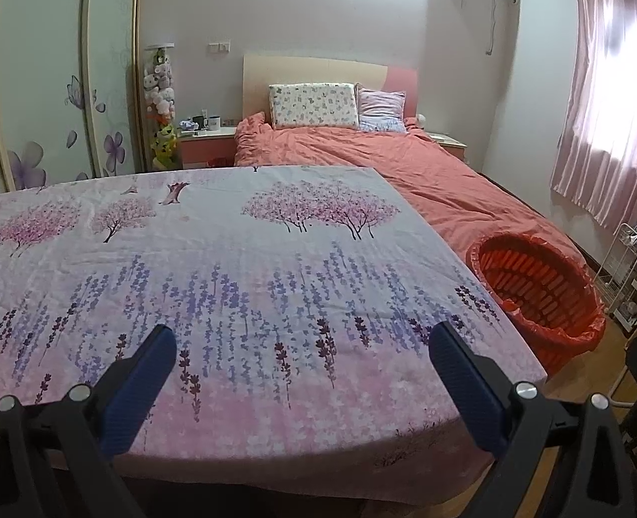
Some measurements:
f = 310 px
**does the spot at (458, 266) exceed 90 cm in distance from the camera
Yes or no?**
no

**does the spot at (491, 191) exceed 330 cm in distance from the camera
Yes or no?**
no

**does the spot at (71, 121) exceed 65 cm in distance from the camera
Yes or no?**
yes

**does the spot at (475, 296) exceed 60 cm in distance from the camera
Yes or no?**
no

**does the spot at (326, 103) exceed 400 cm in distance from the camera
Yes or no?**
no

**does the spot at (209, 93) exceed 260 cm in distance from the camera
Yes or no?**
no

